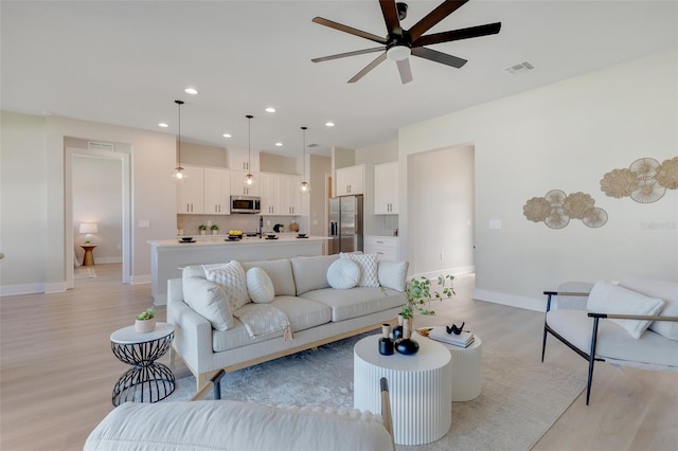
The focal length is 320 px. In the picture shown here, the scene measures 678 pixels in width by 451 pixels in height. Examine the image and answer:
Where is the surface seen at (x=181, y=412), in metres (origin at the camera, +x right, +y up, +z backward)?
(-0.34, -0.41, -0.69)

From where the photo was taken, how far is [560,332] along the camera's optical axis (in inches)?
101

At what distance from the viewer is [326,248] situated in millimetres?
7930

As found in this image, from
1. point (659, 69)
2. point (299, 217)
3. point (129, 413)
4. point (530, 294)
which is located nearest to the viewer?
point (129, 413)

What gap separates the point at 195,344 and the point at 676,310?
3.27 m

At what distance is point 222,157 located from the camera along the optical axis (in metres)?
7.78

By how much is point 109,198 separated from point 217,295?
29.3 feet

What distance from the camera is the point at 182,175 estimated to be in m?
5.43

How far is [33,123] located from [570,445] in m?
7.98

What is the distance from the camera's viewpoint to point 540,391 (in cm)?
233

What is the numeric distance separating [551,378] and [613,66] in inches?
144

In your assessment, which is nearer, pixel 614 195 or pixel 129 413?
pixel 129 413

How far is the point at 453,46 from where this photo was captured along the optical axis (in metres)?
3.25

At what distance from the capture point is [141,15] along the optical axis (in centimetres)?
273

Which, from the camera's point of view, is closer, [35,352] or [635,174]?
[35,352]

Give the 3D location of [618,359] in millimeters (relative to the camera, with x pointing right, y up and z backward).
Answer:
(1896, -910, -2154)

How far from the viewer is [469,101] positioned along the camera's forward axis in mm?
4754

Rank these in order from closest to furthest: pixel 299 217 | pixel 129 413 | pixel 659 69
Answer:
pixel 129 413 → pixel 659 69 → pixel 299 217

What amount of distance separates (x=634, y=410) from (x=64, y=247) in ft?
25.0

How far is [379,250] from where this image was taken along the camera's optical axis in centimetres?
684

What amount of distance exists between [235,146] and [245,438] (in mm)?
7767

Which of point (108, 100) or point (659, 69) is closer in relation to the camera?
point (659, 69)

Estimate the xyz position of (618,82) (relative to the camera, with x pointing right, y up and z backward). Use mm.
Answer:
(3268, 1681, -3713)
